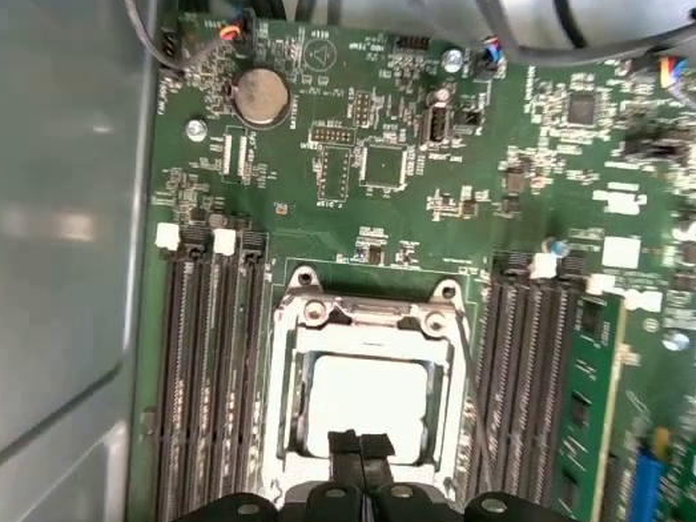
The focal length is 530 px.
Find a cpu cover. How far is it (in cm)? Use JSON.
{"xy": [366, 318], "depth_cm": 20.0}
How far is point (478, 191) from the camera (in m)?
0.203
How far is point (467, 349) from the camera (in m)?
0.205
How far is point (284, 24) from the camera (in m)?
0.199
